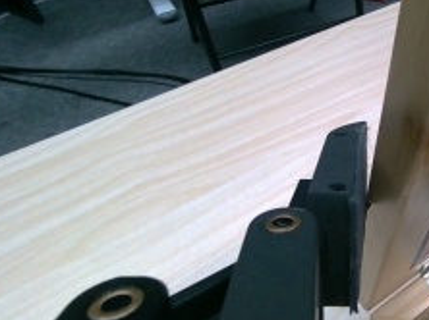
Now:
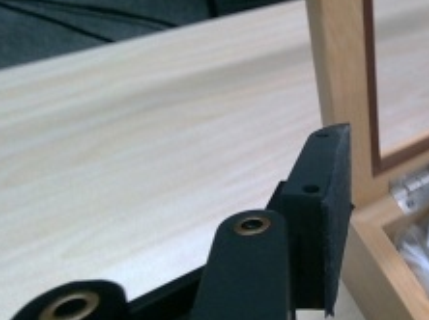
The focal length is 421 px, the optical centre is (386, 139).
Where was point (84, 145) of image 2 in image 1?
[68, 240]
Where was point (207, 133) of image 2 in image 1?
[204, 208]
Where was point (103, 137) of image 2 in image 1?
[89, 228]
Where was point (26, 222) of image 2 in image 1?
out of view
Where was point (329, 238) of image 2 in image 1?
on the gripper
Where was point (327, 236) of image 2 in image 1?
on the gripper
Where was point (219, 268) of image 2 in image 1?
on the gripper
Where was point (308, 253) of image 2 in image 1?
on the gripper
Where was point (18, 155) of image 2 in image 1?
out of view
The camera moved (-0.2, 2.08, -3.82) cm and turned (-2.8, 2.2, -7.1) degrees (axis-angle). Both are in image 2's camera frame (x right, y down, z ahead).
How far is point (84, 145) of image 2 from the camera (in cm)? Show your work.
In image 1: (68, 240)
Lens distortion: small
With the camera's turn undone = (68, 240) rotated by (2.8, -2.2, 7.1) degrees = (36, 180)
Disparity in x = 36 - 84 = -48 px
Pixels from centre = 36 - 386 = -350 px
Depth = (focal length * move right - pixels from centre * move ahead) / disparity = (421 * (-0.2) - (-350) * (-3.82)) / (-48) = (-84.2 - 1337) / (-48) = -1421.2 / (-48) = 29.6 cm
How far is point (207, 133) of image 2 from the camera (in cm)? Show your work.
In image 1: (204, 208)
Lens distortion: small
With the camera's turn undone = (204, 208) rotated by (2.8, -2.2, 7.1) degrees = (180, 164)
Disparity in y = 164 - 133 = 31 px
Pixels from centre = 164 - 139 = 25 px
Depth = (focal length * move down - pixels from centre * move ahead) / disparity = (421 * 2.08 - 25 * (-3.82)) / 31 = (875.68 - (-95.5)) / 31 = 971.18 / 31 = 31.3 cm
